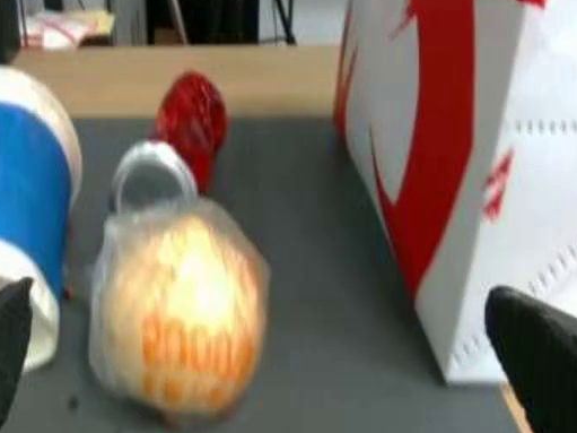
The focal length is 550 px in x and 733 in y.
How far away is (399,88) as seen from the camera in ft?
1.039

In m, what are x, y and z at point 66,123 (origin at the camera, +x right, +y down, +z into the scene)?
(-0.135, -0.042, 0.320)

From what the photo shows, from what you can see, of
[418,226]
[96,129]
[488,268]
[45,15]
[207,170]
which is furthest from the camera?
[45,15]

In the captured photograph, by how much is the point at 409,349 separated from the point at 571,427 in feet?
0.625

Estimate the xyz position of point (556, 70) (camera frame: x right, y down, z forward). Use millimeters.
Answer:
(100, -41, 227)

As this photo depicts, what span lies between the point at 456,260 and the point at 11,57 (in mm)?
629

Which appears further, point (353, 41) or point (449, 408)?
point (353, 41)

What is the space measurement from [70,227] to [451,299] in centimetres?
25.0

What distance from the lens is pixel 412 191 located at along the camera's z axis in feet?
0.994

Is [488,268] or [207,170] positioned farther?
[207,170]

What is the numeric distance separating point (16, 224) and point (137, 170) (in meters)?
0.088

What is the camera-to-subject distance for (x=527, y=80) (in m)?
0.226

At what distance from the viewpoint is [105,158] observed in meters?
0.457

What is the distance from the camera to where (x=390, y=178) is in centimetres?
33.2

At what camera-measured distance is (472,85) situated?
247 mm

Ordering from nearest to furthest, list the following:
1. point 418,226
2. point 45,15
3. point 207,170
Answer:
point 418,226
point 207,170
point 45,15

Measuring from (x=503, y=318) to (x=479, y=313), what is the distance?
0.477ft

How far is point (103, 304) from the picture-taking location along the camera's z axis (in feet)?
0.788

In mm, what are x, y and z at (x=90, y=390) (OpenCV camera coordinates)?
(-96, 63, 251)

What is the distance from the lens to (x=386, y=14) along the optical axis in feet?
1.068

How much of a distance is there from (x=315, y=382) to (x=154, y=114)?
0.347 m

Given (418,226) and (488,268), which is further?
(418,226)

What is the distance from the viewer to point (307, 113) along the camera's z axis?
1.847 ft
